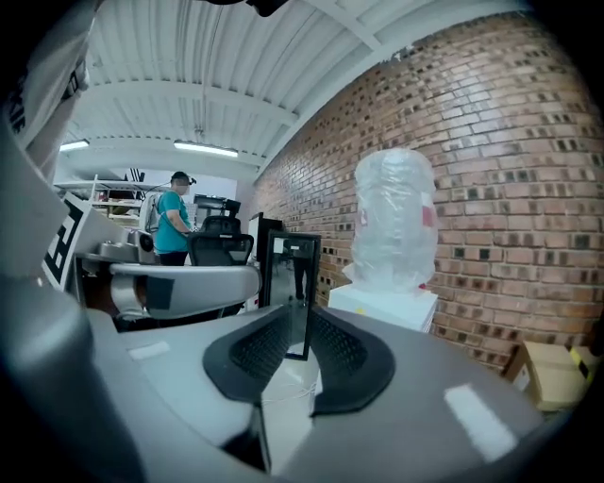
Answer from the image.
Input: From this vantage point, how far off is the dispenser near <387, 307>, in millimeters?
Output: 305 millimeters or so.
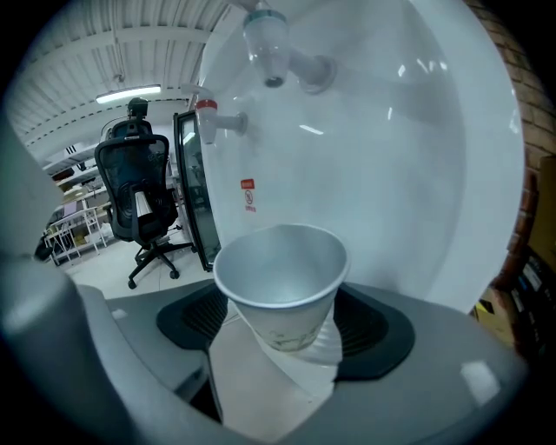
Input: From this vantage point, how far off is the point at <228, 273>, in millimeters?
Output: 78 millimeters or so.
